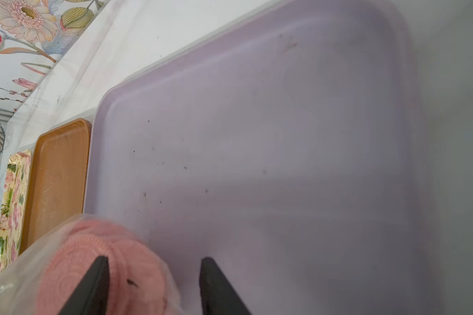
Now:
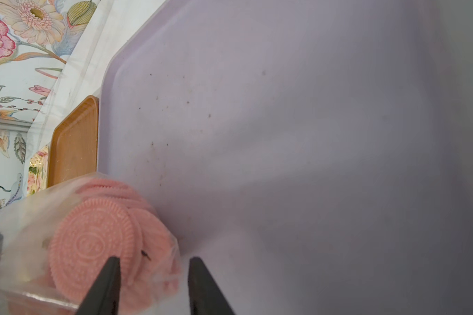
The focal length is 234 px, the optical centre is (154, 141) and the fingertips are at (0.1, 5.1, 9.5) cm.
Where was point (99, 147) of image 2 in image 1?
[88, 179]
